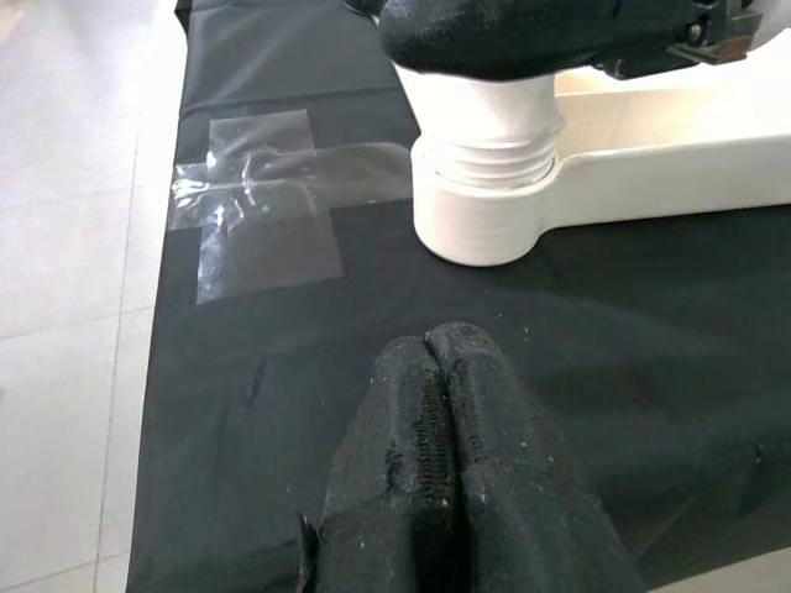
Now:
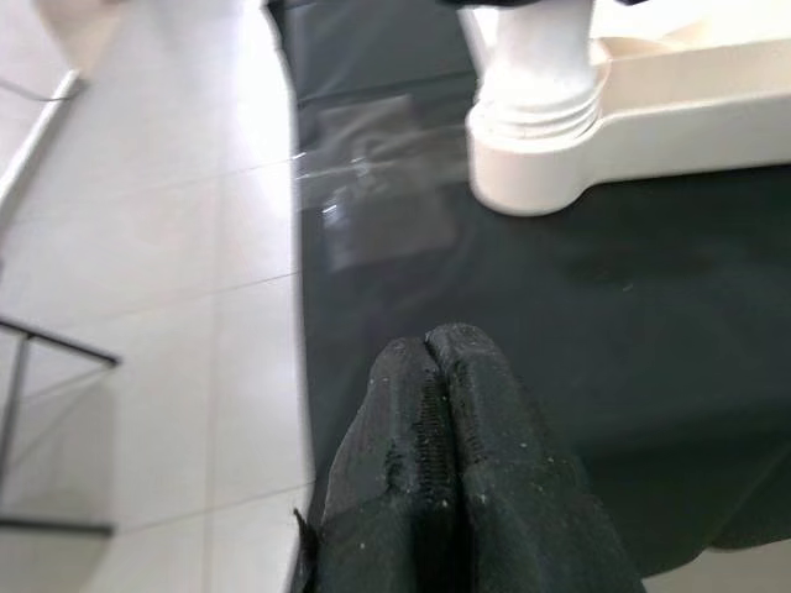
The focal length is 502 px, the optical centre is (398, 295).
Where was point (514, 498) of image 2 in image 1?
on the gripper
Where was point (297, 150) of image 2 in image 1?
[177, 162]
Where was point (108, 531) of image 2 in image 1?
out of view
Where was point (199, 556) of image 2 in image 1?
out of view
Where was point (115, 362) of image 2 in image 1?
out of view
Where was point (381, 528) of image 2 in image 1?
on the gripper
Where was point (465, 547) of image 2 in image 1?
on the gripper
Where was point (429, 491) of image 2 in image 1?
on the gripper
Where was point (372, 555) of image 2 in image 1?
on the gripper
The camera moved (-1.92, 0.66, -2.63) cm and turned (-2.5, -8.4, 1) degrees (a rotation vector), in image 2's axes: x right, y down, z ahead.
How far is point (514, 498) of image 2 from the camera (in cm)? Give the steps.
Match in image 1: it moves with the camera, so can't triangulate
Depth: about 5.7 cm
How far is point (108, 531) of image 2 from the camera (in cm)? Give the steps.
Match in image 1: out of view, so can't triangulate
Depth: about 91.2 cm
